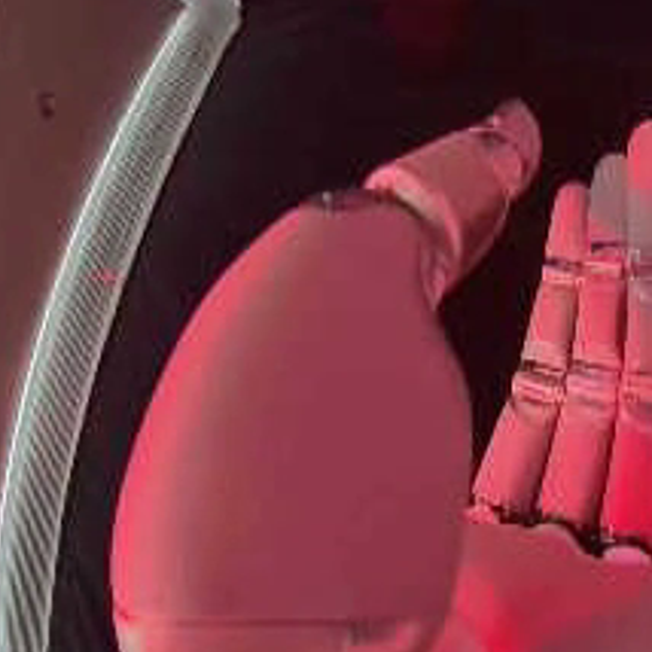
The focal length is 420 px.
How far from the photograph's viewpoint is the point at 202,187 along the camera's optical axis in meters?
1.157

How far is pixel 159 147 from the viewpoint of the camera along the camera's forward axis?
4.232ft

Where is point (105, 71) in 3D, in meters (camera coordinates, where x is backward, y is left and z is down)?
(-1.196, 0.764, -0.626)

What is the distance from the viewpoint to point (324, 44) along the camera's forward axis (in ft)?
3.374

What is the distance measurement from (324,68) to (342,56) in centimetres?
5.5

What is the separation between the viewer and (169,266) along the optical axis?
3.759 ft

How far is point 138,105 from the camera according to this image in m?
1.257

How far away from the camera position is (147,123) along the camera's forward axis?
1272 mm

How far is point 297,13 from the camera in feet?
3.838

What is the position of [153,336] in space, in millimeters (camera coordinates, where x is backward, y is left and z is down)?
(-1098, 467, 28)

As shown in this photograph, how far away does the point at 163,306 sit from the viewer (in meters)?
1.109

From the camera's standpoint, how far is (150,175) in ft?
4.187

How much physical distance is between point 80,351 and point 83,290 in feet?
0.462

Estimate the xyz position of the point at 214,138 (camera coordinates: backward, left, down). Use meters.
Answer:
(-1.201, 0.352, -0.438)

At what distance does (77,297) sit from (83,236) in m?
0.144
